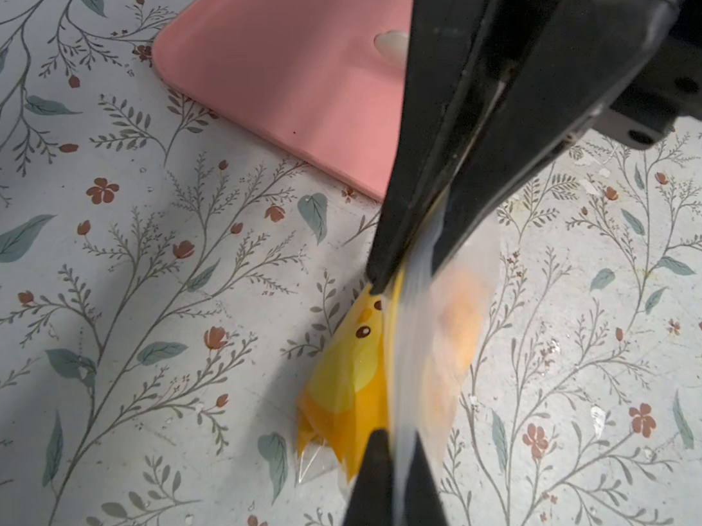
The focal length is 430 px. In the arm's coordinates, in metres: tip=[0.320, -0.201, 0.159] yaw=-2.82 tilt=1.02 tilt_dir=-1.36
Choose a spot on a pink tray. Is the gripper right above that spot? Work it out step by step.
Pink tray: at (269, 51)
Spot straight below the gripper: (339, 465)
Gap right in the image: about -0.070 m
Gap up in the image: about 0.256 m
Image right, in the arm's axes = (cos(yaw), sin(yaw)) = (cos(-2.82), sin(-2.82)) = (-0.949, -0.316)
Image up, in the arm's axes = (-sin(yaw), cos(yaw)) = (0.316, -0.949)
Move = gap right * image right + gap up * image up = -0.070 * (-0.949, -0.316) + 0.256 * (0.316, -0.949) = (0.147, -0.221) m
New position = tip + move = (0.320, -0.201) + (0.147, -0.221) = (0.467, -0.422) m
Distance to move = sqrt(0.147^2 + (-0.221)^2) = 0.265 m
Lined up (within 0.02 m)? 0.265 >= 0.02, so no
